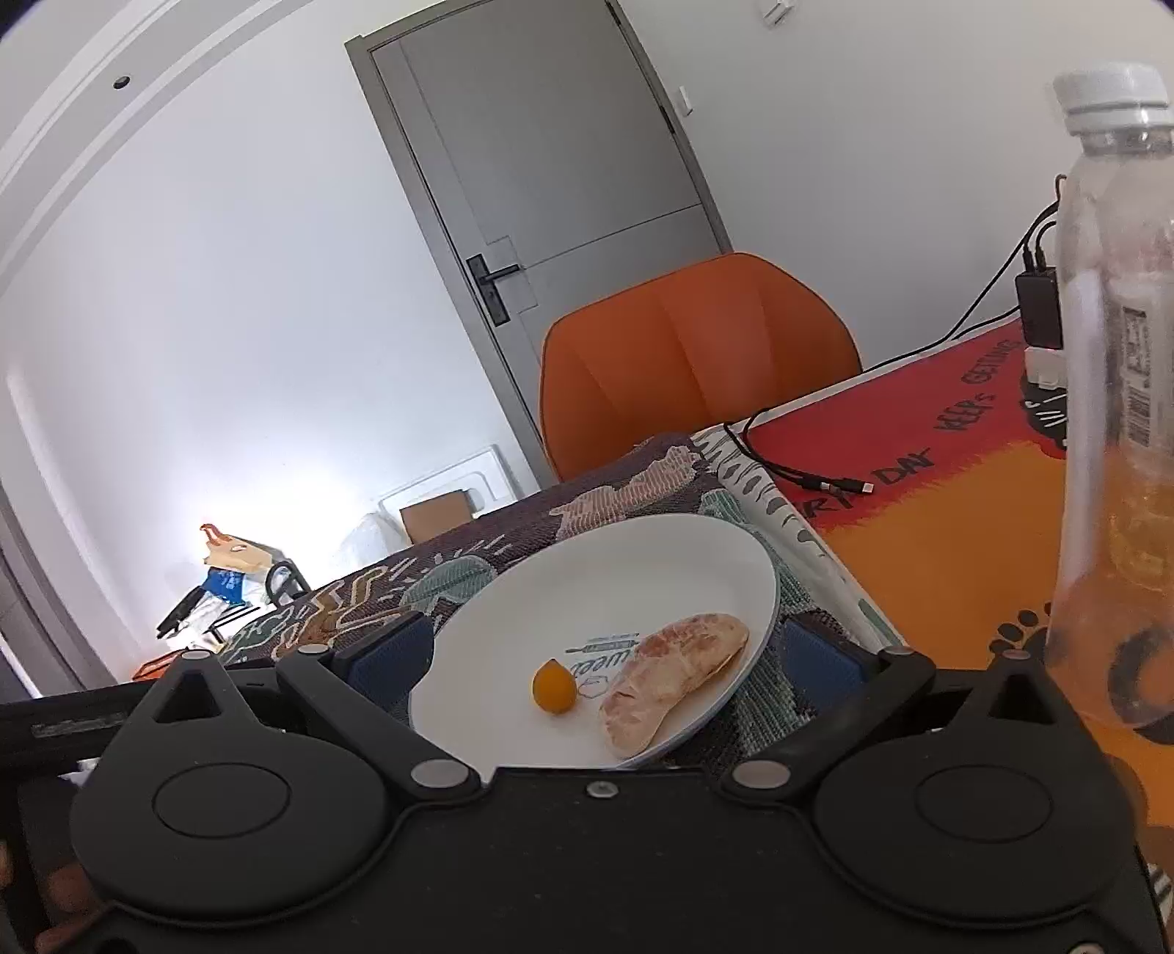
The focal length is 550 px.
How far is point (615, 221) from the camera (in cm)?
158.6
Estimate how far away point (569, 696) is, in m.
0.27
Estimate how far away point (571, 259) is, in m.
1.61
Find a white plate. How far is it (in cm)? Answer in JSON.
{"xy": [637, 574], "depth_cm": 33.9}
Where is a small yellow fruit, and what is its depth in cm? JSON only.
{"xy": [556, 690], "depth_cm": 27.0}
